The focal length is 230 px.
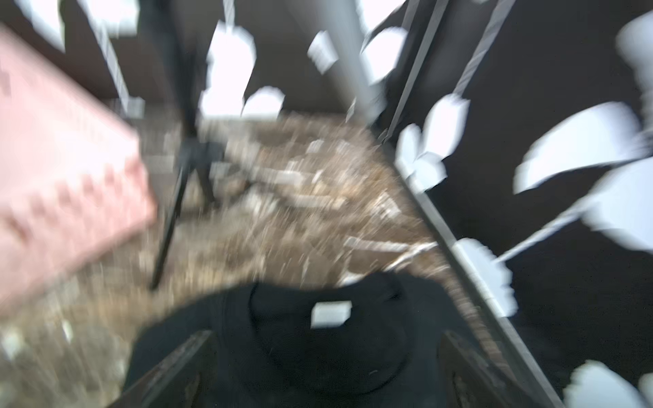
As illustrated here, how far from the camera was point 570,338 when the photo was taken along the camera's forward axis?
0.752ft

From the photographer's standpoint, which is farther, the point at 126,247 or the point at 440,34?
the point at 440,34

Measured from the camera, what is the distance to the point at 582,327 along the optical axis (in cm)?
22.1

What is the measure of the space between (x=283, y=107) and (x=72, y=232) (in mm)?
341

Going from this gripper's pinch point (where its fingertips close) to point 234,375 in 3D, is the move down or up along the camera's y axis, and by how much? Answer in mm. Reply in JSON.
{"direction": "down", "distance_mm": 67}

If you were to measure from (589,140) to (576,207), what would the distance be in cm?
5.9

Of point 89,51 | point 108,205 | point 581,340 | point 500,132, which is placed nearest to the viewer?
point 108,205

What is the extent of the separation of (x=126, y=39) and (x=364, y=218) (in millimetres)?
400

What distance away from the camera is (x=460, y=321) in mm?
230

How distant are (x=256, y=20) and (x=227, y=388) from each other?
417 millimetres

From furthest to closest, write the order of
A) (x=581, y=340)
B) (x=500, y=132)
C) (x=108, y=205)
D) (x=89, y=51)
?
1. (x=89, y=51)
2. (x=500, y=132)
3. (x=581, y=340)
4. (x=108, y=205)

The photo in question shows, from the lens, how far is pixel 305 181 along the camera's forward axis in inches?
13.08

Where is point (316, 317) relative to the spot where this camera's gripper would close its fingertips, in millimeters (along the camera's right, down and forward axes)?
(-7, 43, 119)

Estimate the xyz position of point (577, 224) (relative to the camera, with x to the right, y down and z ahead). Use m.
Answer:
(0.249, 0.014, 0.224)

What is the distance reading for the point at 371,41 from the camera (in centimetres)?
39.2

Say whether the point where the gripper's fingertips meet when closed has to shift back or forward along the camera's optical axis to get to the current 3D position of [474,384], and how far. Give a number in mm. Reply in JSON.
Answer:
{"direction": "back", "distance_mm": 24}

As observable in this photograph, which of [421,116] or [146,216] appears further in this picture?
[421,116]

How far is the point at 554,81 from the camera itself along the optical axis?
23.3cm

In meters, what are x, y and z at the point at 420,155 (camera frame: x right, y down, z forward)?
(0.178, -0.091, 0.417)

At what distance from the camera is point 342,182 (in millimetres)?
344

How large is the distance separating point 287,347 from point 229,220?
14.5 centimetres

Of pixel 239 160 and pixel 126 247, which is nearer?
pixel 126 247

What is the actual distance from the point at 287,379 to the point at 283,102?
39.9cm

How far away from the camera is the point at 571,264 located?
0.751ft

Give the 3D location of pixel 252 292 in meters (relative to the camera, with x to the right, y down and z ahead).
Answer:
(-0.067, 0.074, 0.219)

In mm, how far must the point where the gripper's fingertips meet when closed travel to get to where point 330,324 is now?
127

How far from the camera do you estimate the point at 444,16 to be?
0.36m
